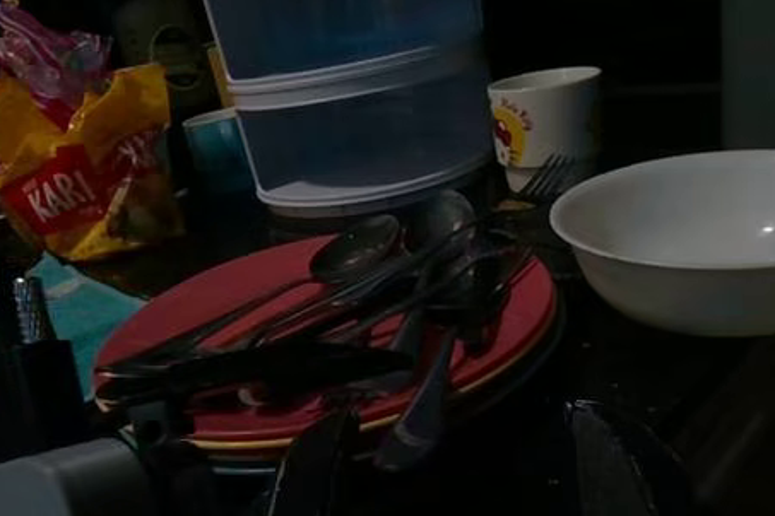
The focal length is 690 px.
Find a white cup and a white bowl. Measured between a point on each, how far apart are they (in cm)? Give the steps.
White cup: at (546, 115), depth ≈ 49.8 cm
White bowl: at (733, 243), depth ≈ 35.9 cm
Offset across the image ≈ 12.9 cm
Depth offset = 49.8 - 35.9 = 13.9 cm
Straight-line distance = √(offset across the image² + depth offset²) = √(12.9² + 13.9²) = 19.0 cm
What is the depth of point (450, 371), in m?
0.260
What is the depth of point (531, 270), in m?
0.333
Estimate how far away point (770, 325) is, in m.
0.275
